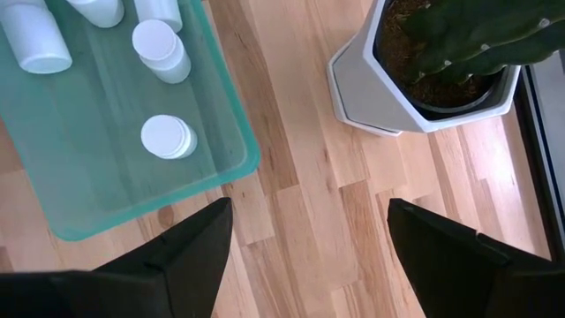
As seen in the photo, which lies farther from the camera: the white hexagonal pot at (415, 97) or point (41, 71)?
Point (41, 71)
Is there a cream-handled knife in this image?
No
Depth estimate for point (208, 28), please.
318 mm
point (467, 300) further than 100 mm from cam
No
